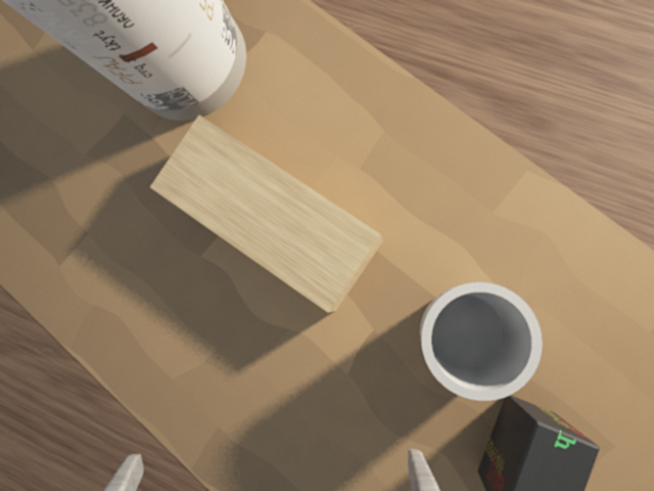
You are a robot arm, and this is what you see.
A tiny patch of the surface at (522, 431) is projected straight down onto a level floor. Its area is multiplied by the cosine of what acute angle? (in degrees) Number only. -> 90
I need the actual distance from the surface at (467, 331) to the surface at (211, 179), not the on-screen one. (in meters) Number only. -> 0.130
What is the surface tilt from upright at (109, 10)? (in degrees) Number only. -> 0
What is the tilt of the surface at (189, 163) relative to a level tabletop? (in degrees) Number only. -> 0
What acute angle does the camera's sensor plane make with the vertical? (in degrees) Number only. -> 80
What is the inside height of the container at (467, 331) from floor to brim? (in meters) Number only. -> 0.046
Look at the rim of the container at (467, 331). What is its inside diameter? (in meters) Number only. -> 0.034
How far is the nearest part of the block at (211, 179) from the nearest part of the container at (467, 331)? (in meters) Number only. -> 0.032
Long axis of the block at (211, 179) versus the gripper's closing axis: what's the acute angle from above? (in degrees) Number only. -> 36
